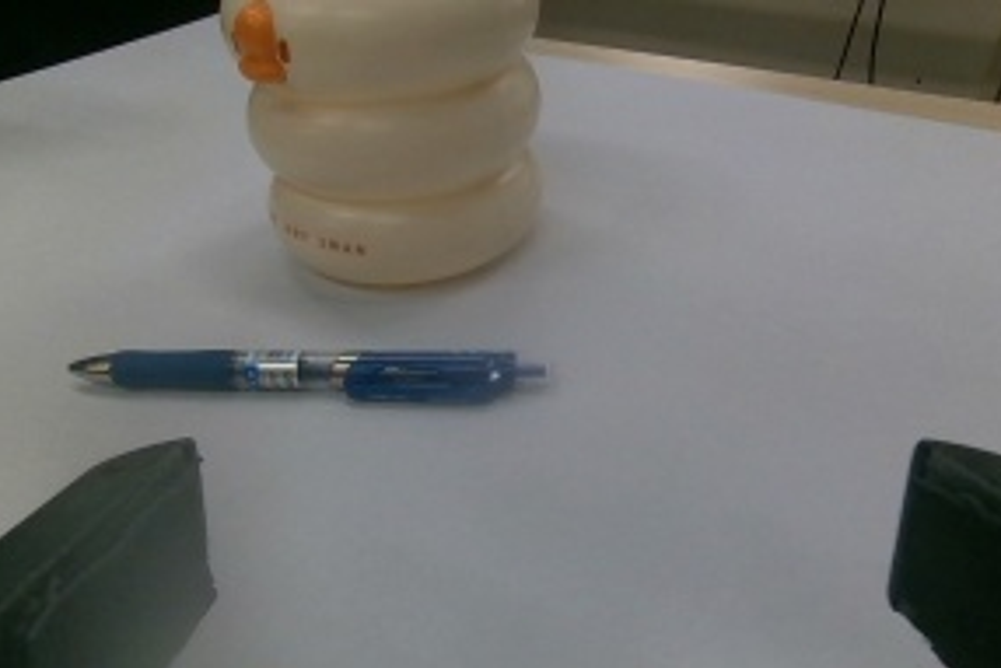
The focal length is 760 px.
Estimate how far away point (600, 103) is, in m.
0.398
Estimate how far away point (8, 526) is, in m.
0.195
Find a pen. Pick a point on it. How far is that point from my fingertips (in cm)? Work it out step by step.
Where the fingertips would meet: at (538, 463), depth ≈ 11.2 cm
Pen: at (449, 375), depth ≈ 21.8 cm
Ahead = object depth − fingertip depth = 21.8 − 11.2 = 10.6 cm
Right of the fingertips ≈ -1.7 cm
Down from the fingertips ≈ -1.9 cm
Distance = √(ahead² + right² + down²) = √(10.6² + (-1.7)² + (-1.9)²) = 10.9 cm
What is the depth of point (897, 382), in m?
0.215
